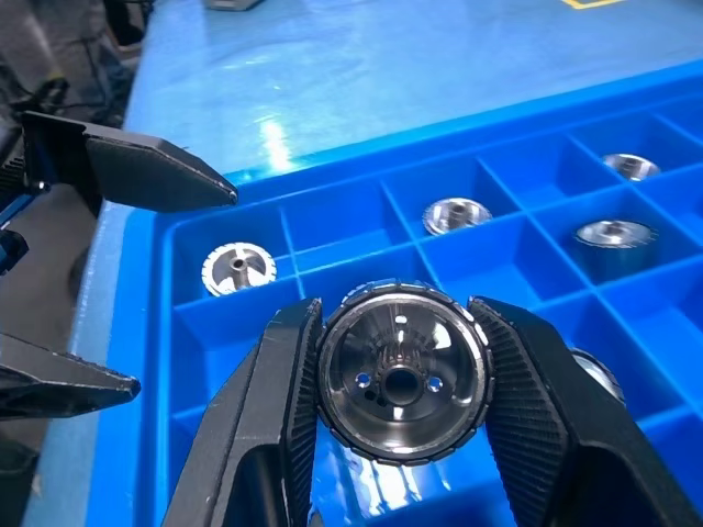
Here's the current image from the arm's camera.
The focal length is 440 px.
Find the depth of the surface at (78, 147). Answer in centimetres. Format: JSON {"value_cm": 13.7}
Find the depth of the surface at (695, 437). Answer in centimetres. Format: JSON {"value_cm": 14.0}
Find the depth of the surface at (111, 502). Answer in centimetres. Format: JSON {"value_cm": 12.2}
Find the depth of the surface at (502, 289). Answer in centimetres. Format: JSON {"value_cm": 21.8}
